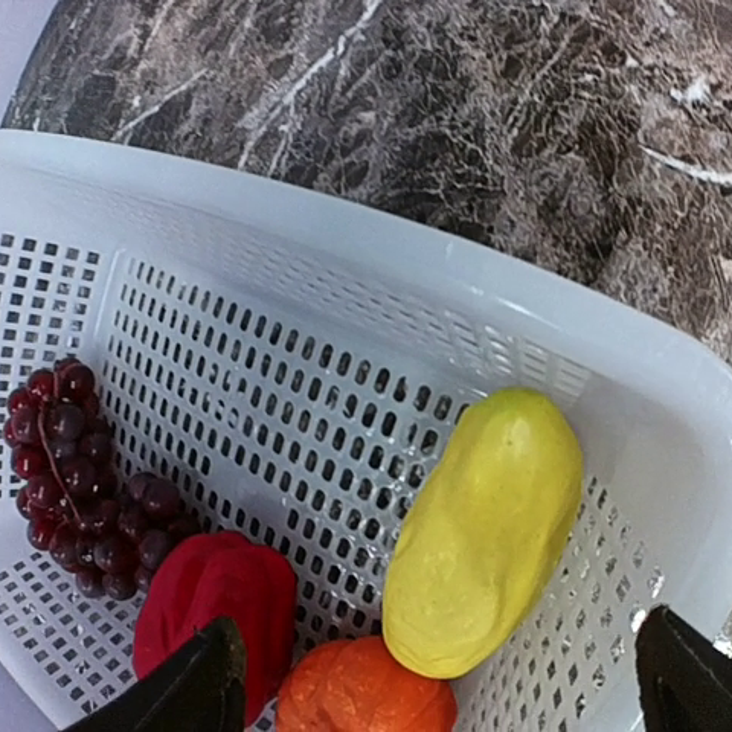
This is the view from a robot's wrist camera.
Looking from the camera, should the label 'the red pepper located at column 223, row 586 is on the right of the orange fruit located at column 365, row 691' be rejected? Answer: Yes
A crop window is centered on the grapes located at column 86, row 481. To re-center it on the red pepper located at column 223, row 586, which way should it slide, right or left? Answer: Right
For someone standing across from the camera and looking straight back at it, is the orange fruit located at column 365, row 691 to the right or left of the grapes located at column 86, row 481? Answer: Left
